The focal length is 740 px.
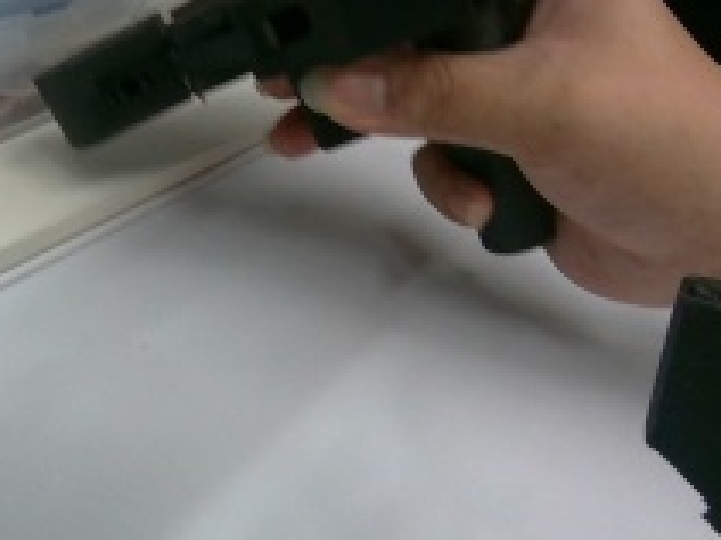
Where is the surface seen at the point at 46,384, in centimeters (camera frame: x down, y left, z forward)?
(3.0, 8.1, 18.0)

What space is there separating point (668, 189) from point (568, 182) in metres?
0.022

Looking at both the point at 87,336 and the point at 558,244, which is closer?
the point at 87,336

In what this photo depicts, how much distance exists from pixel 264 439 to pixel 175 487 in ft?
0.093

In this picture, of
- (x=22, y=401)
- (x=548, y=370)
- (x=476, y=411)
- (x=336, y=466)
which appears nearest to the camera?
(x=22, y=401)

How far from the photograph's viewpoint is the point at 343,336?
23.2cm

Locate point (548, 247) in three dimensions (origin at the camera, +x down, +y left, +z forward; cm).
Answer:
(-0.7, -5.6, 24.1)

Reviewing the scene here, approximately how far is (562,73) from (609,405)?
113 millimetres

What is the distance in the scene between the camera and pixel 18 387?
0.177 metres

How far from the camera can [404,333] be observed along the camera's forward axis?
0.242m

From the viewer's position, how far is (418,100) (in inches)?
7.26

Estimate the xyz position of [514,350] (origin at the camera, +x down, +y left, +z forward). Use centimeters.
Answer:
(2.6, -4.8, 25.3)

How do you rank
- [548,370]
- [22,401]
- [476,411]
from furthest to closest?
[548,370] → [476,411] → [22,401]

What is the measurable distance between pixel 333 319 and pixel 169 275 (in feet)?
0.175

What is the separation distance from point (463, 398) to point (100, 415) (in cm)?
10.7

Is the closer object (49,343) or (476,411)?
(49,343)

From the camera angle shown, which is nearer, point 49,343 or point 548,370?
point 49,343

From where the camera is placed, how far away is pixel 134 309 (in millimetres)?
210

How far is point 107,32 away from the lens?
0.766 feet

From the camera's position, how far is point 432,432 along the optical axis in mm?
215

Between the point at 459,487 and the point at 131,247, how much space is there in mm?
120

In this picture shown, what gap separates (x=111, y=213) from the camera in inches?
9.03

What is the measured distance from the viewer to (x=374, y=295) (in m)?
0.251
